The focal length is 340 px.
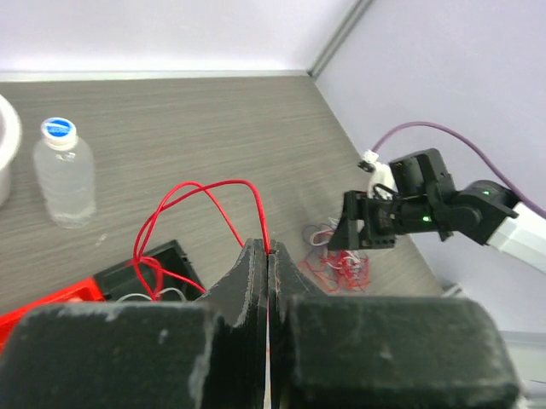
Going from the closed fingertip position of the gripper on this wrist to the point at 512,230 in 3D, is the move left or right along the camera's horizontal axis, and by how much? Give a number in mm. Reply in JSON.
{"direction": "right", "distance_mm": 292}

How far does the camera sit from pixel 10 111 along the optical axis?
0.399 meters

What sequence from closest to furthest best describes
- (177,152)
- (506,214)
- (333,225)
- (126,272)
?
1. (506,214)
2. (126,272)
3. (177,152)
4. (333,225)

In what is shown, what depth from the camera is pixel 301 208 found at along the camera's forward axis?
0.731m

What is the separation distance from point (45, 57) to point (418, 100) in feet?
2.585

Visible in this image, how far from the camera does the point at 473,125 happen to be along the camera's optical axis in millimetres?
721

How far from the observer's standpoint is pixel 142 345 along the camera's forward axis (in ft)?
0.103

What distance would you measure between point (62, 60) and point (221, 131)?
320 mm

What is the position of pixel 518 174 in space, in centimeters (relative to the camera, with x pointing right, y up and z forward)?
(50.0, 6.6, 67.8)

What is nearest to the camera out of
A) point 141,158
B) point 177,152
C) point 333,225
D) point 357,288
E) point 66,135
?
point 66,135

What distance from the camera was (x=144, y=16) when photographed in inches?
24.35

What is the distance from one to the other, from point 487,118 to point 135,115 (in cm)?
72.2

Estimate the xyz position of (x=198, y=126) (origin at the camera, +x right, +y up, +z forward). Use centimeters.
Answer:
(-16.0, 16.9, 70.9)

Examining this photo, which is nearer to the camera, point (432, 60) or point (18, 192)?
point (18, 192)

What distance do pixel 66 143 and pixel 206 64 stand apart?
521mm

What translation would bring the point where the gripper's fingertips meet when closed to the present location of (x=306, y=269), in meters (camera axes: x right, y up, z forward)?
(0.068, -0.107, 0.515)

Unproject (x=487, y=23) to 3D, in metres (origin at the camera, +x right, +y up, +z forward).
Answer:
(0.425, 0.364, 0.658)

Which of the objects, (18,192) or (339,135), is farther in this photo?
(339,135)

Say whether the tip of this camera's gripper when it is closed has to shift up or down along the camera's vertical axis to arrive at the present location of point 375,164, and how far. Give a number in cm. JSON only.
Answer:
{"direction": "up", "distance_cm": 8.8}

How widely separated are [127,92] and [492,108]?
74.8 cm

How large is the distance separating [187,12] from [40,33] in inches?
10.19

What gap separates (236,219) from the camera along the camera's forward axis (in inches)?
25.41

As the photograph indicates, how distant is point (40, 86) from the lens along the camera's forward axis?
592mm

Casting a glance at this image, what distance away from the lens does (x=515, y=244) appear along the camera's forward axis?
1.330ft

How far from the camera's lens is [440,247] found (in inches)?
33.88

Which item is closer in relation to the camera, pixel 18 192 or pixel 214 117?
pixel 18 192

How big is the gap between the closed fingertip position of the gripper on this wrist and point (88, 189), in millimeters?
384
